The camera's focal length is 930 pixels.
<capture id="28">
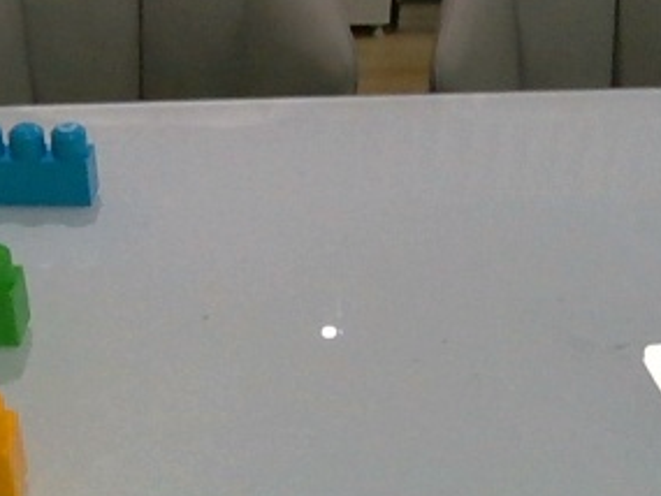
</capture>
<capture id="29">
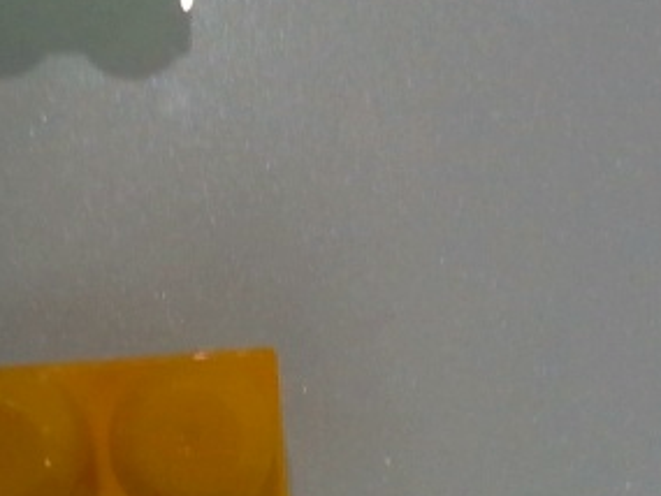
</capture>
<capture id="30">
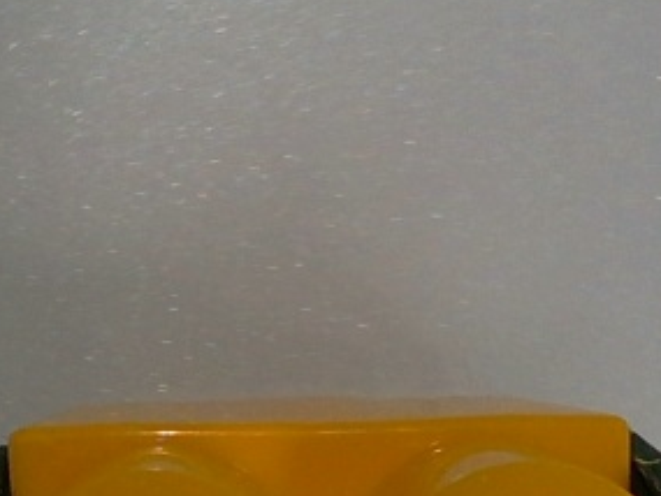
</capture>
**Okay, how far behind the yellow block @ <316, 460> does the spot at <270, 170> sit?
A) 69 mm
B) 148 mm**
A) 69 mm

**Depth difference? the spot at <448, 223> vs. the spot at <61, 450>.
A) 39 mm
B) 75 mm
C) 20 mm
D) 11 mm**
B) 75 mm

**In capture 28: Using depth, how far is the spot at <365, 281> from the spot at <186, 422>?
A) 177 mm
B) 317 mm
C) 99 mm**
A) 177 mm

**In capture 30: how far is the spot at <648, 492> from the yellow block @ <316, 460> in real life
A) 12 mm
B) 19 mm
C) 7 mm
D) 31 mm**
D) 31 mm

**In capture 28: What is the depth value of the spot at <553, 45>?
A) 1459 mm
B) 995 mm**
B) 995 mm

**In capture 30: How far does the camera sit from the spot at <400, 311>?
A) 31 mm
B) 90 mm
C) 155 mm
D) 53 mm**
C) 155 mm

